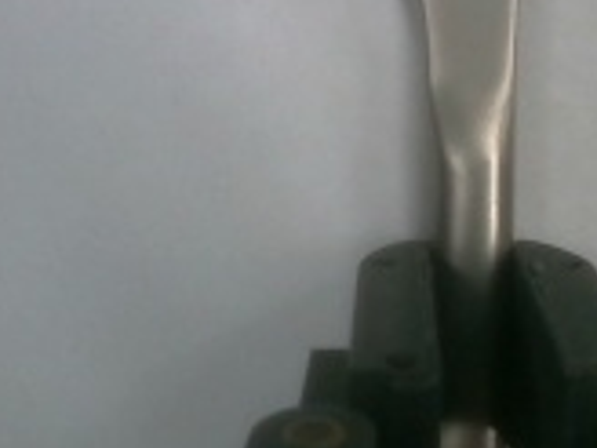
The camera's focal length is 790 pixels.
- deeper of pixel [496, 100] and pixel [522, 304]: Pixel [496, 100]
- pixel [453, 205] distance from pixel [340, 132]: 2.1 centimeters
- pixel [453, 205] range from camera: 9.6 centimeters
